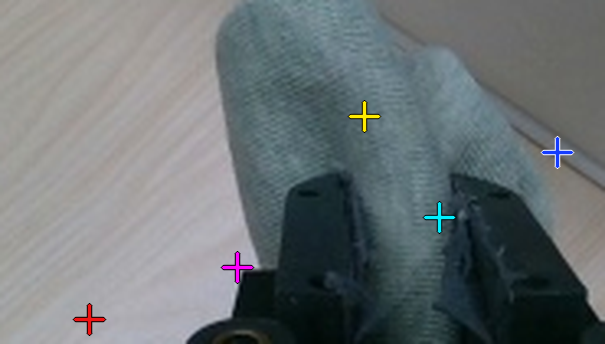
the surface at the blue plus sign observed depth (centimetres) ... 26.3
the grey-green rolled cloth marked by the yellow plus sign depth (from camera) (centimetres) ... 11.4
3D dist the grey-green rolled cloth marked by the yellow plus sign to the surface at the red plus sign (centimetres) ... 19.3
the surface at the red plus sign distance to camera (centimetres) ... 27.1
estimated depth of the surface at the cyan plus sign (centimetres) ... 10.3
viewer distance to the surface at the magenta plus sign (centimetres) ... 27.0
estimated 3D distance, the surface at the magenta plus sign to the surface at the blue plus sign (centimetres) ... 12.8
